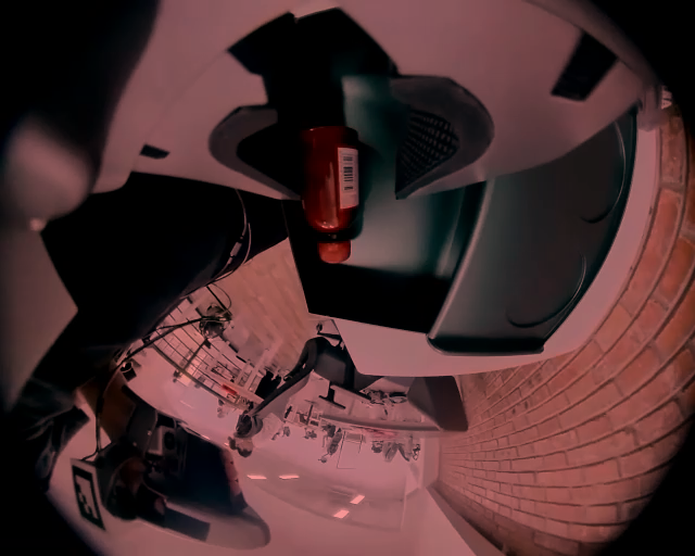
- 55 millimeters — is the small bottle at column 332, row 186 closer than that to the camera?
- No
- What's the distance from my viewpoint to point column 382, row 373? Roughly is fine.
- 336 millimeters
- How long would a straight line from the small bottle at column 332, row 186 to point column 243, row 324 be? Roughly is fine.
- 2498 millimeters
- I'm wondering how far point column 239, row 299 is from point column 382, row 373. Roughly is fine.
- 1893 millimeters
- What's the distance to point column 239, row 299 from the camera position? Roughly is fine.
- 1688 millimeters
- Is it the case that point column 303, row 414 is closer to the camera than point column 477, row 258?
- No
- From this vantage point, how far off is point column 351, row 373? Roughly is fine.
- 907 millimeters
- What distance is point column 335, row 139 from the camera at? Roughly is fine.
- 78 millimeters
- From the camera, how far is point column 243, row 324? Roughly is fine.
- 2017 millimeters
